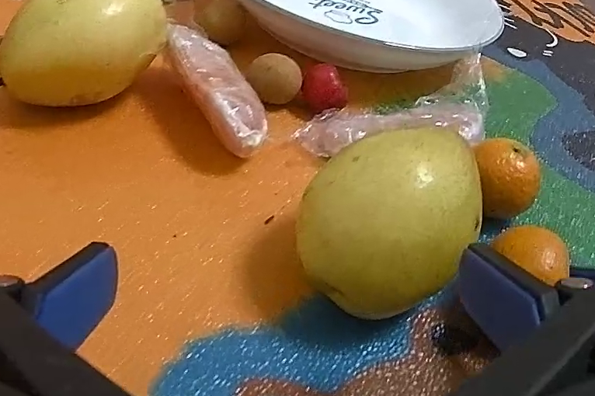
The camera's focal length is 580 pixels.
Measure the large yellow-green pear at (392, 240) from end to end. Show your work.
Actual span ≈ 6.0 cm
Edges: (375, 135), (404, 310)
Span in pixels = √((404 − 375)² + (310 − 135)²) = 177 px
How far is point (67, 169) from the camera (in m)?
0.227
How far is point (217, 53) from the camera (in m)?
0.274
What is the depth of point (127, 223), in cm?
21.3
